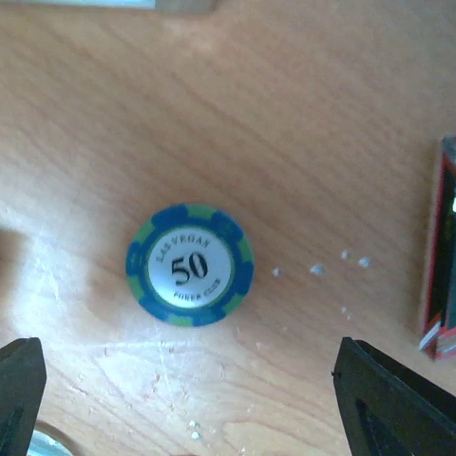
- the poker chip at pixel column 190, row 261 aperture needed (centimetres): 4
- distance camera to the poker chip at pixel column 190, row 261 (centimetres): 12
